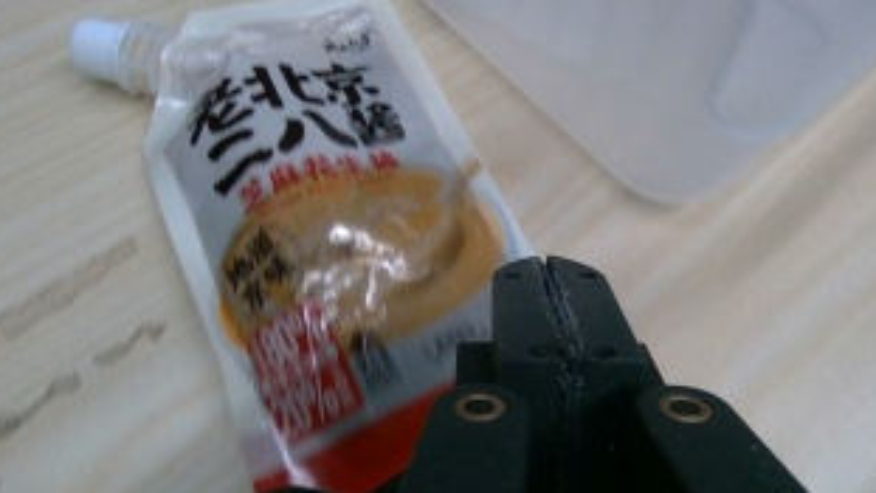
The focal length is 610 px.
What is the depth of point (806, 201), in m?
0.201
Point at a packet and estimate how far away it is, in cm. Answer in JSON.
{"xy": [342, 226], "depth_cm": 15.6}
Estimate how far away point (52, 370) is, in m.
0.155
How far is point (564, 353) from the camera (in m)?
0.081
